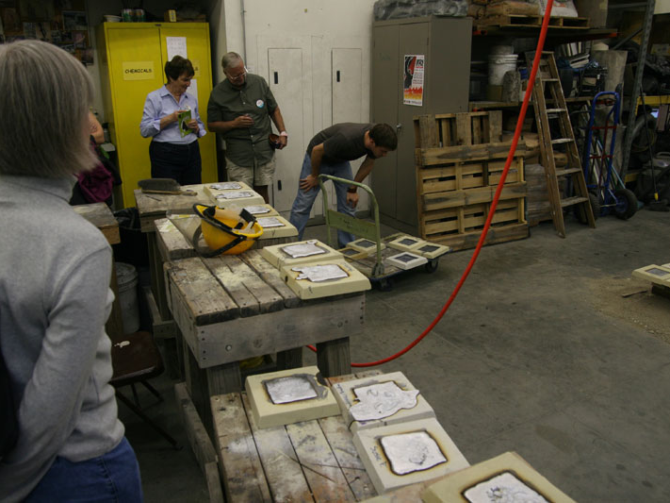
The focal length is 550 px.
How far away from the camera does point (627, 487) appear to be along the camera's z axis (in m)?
2.63

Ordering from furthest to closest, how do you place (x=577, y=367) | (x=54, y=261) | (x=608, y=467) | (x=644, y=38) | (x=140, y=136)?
(x=644, y=38), (x=140, y=136), (x=577, y=367), (x=608, y=467), (x=54, y=261)

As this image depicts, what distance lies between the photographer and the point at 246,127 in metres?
5.59

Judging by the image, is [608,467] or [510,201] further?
[510,201]

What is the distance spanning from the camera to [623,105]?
7.74m

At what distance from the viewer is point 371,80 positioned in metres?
6.66

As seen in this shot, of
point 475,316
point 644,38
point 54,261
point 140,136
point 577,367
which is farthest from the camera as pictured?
point 644,38

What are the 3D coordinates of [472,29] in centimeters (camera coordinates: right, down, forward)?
(156, -251, 632)

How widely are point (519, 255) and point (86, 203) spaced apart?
13.6 ft

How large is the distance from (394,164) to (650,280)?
9.70ft

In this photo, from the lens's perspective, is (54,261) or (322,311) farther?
(322,311)

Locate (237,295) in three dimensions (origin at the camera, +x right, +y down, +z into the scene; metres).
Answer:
(-0.39, 0.18, 2.20)

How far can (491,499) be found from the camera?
143 cm

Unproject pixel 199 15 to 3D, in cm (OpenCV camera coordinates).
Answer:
(-146, -253, 594)

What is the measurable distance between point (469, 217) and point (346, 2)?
2.80m

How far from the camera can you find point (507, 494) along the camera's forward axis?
145 cm

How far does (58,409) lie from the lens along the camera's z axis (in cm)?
110

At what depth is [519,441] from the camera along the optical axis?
2945mm

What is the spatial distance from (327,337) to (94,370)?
1.20 metres

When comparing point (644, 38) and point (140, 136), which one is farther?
point (644, 38)

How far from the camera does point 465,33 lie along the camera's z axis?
5.92 m

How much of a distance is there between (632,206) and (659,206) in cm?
86

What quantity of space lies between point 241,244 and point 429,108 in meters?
3.86
